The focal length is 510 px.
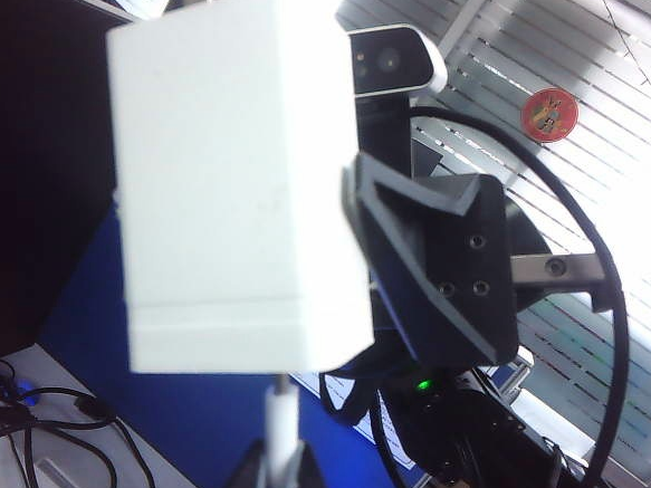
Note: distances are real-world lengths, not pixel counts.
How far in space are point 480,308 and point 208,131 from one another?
105mm

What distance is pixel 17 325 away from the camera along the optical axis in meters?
0.502

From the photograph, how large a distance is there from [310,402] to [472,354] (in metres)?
0.568

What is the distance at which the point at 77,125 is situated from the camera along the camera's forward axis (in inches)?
15.36

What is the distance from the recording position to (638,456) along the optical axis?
5.311 ft

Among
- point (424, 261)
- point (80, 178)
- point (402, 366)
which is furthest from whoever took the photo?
point (80, 178)

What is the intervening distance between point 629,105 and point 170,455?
5.417ft

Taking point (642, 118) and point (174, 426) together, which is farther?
point (642, 118)

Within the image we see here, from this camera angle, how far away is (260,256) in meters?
0.085

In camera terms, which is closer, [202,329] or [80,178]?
[202,329]

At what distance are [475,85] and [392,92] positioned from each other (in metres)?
1.730

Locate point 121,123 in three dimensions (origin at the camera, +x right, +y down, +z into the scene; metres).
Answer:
(-0.039, -0.023, 0.097)

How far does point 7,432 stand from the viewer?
595mm

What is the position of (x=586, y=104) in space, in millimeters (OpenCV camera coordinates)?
(852, -455, 1656)

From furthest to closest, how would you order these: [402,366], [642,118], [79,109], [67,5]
[642,118], [79,109], [67,5], [402,366]

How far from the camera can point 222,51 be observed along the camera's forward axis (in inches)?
3.49

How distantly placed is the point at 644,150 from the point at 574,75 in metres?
0.327

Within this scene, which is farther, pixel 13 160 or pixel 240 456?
pixel 240 456

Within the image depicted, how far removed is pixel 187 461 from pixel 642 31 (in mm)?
1756

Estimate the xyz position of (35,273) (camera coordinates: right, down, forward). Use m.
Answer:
(-0.264, 0.026, 0.467)

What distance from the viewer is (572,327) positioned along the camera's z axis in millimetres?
1662

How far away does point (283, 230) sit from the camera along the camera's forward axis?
0.277 feet

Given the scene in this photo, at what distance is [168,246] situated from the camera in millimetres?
93
